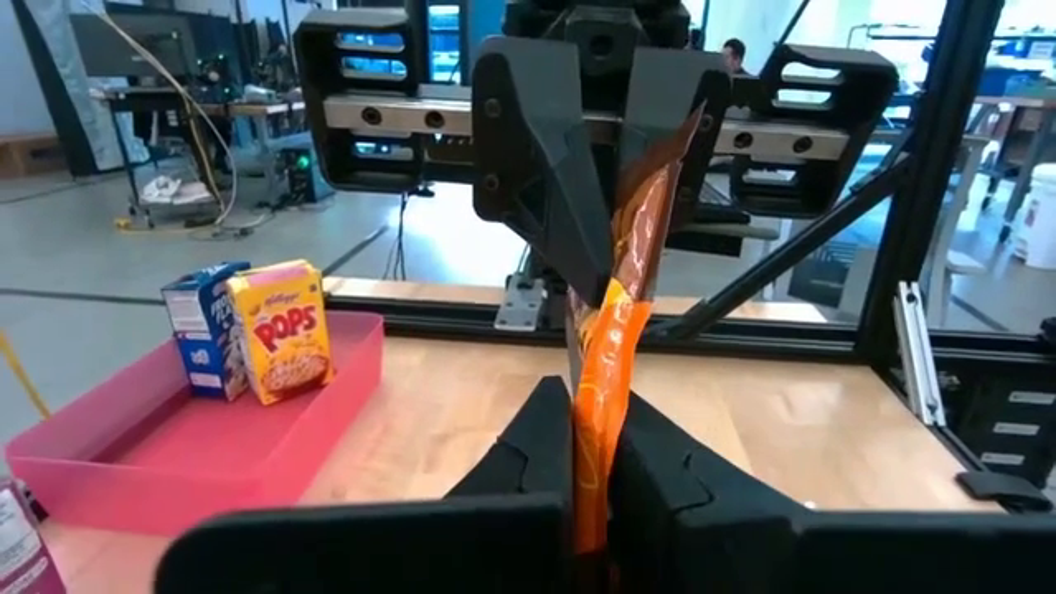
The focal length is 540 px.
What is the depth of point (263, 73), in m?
4.530
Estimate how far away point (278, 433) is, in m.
0.484
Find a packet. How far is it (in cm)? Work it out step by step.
Location: (276, 291)
Edges: (271, 266), (296, 394)
Size in the image = sqrt((296 - 271)^2 + (394 - 266)^2) = 130 px
Actual size: about 13.0 cm
Distance from the camera = focal length * actual size / size in the image = 540 * 13.0 / 130 = 54.0 cm
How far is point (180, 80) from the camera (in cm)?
369.6
